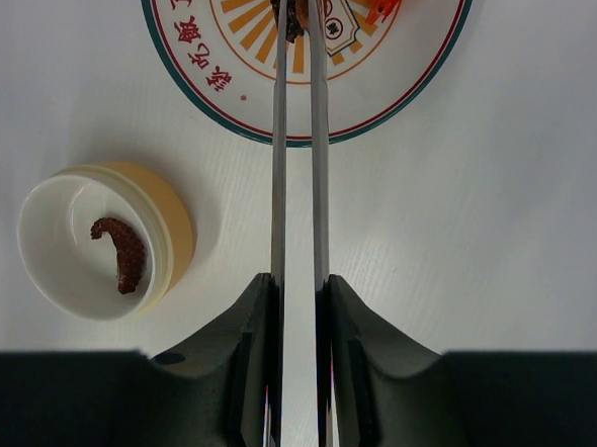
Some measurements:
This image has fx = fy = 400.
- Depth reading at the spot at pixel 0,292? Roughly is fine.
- Looks like 37 cm.
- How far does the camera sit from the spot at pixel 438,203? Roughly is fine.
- 27 cm from the camera.
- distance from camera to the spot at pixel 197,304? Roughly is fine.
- It's about 33 cm away.
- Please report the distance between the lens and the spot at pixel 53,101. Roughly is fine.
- Its depth is about 31 cm.
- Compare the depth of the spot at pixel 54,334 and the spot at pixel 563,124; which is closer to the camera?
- It's the spot at pixel 563,124.
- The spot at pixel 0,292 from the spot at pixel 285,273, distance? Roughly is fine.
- 28 cm
